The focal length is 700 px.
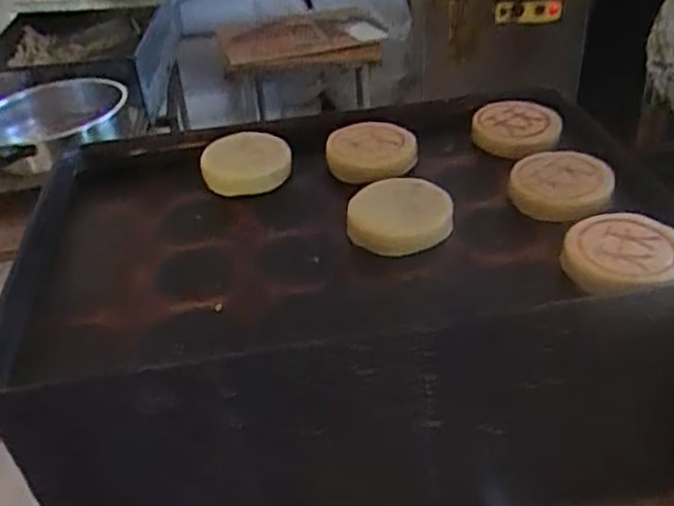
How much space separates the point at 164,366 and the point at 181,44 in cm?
220.1

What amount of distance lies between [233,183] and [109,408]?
0.30 meters

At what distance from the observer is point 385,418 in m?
0.57

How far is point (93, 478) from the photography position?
56.8 cm

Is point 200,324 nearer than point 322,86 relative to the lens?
Yes

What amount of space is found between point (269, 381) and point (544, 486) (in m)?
0.29

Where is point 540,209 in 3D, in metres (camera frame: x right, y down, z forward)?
(0.197, -0.042, 0.671)

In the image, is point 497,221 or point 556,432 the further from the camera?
point 497,221

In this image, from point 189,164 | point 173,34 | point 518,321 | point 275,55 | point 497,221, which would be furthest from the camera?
point 173,34

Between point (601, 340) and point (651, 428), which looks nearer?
point (601, 340)

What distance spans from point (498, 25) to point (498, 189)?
1.72 meters

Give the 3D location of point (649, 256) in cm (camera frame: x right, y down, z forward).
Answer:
(26.0, 0.3, 57.2)

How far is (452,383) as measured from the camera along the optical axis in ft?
1.82

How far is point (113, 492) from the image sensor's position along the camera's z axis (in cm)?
58.0

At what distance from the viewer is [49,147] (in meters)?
1.43

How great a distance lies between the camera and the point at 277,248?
68.2 centimetres

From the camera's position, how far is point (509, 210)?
2.254ft

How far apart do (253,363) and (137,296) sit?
0.552 ft

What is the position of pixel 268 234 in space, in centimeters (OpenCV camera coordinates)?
(-6.9, -1.8, 70.4)

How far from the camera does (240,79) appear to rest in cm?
251.1

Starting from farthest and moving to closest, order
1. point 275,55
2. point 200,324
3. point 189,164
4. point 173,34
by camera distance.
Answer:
point 173,34 > point 275,55 > point 189,164 > point 200,324

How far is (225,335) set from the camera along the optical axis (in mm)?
557

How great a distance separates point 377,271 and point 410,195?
0.08m
